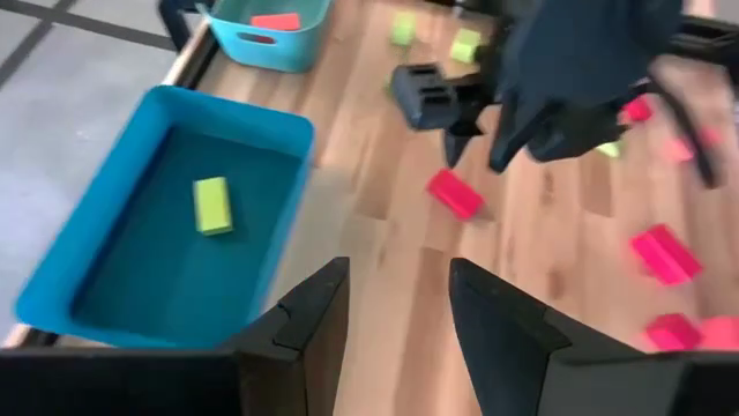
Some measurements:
(1) What's the range from the camera to the yellow-green block at (211,190)? [centimeters] No need to be exact.
Solution: 40
(2) From this photo, how wide is the yellow-green block at (211,190)? [centimeters] No need to be exact.
Solution: 3
(3) depth of the blue tray at (140,283)
[centimeters] No need to be exact.
Solution: 37
